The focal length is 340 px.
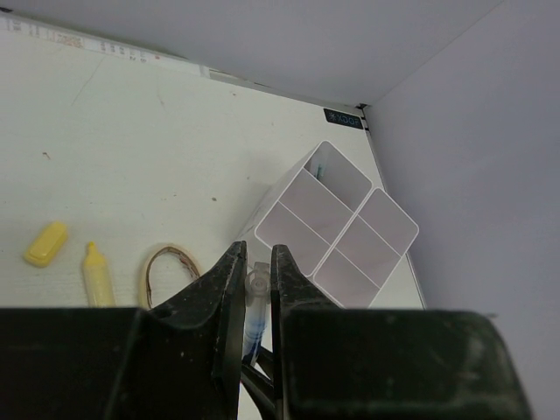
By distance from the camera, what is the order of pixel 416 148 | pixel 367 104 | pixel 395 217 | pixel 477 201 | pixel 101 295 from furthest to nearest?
pixel 367 104
pixel 416 148
pixel 477 201
pixel 395 217
pixel 101 295

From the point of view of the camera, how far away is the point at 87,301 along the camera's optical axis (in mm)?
357

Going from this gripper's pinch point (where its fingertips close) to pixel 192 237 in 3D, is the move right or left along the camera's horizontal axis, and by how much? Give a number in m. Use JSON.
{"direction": "left", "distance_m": 0.100}

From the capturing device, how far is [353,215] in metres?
0.455

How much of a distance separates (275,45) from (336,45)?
11.4 cm

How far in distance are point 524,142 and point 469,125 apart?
0.098 m

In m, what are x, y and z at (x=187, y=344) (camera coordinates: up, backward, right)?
(-0.018, -0.048, -0.012)

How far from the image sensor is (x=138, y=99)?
47.9 cm

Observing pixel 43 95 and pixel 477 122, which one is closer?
pixel 43 95

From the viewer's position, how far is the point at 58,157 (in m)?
0.393

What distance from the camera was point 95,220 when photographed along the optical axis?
0.391 metres

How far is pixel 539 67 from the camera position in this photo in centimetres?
54.3

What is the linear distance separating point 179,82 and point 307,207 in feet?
0.916

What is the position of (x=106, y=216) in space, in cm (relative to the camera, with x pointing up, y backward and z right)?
(-0.4, -39.9, -19.5)

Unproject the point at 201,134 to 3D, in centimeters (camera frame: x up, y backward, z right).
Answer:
(11.8, -51.5, -10.8)

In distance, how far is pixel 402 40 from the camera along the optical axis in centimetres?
62.9

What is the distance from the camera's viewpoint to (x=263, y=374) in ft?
0.645

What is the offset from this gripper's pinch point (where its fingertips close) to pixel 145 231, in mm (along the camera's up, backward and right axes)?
(-5, -268, -150)

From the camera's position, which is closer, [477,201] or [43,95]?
[43,95]

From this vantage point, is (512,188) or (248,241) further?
(512,188)

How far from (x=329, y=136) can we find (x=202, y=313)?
0.641m

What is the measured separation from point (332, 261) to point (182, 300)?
0.396 metres

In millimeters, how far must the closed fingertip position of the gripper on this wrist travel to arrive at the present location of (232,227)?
340

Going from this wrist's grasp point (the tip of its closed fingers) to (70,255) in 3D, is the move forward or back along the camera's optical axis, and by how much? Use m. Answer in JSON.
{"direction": "forward", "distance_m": 0.215}

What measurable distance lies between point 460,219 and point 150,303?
0.560 metres

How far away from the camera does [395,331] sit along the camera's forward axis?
0.107 ft

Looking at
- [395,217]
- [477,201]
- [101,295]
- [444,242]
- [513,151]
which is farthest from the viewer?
[444,242]
